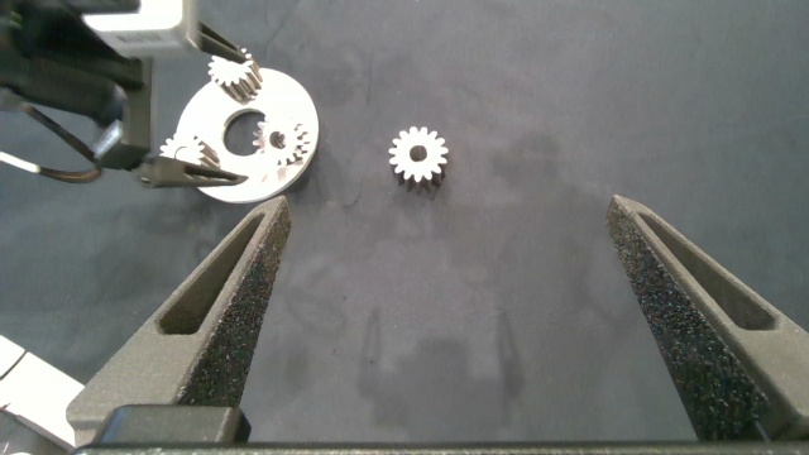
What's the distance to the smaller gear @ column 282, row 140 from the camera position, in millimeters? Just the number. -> 387
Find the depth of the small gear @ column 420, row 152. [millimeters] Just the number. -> 357
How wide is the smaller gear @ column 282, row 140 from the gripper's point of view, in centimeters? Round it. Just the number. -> 5
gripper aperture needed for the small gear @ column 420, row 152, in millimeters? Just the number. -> 46
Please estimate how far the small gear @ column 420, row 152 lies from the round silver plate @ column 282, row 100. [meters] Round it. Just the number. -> 0.15
